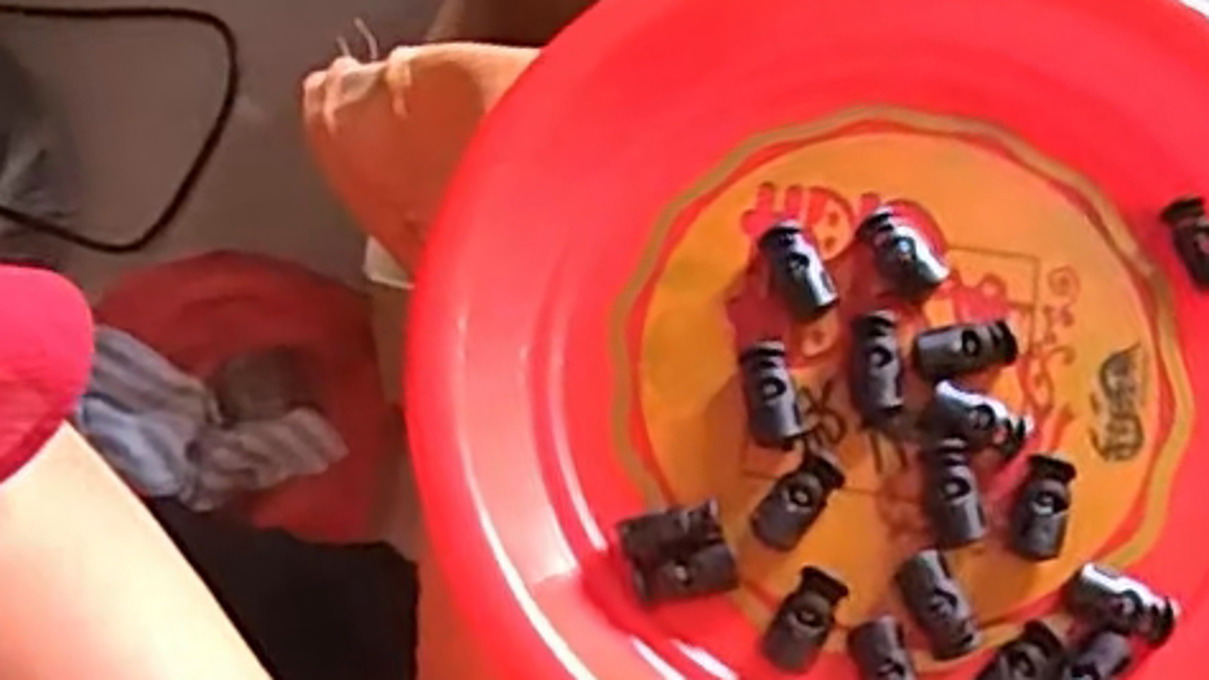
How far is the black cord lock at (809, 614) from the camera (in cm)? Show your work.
Edge pixels: (833, 575), (777, 670)
Real span: about 2.8 cm
Apparent span = sqrt((833 - 777)^2 + (670 - 575)^2) = 110 px
Focal length: about 1480 px
Distance = focal length * real span / apparent span = 1480 * 2.8 / 110 = 37.7 cm
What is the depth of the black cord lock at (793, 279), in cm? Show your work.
Edge pixels: (770, 226), (820, 319)
Real span: about 2.9 cm
Apparent span = sqrt((820 - 770)^2 + (319 - 226)^2) = 106 px
Distance = focal length * real span / apparent span = 1480 * 2.9 / 106 = 40.5 cm
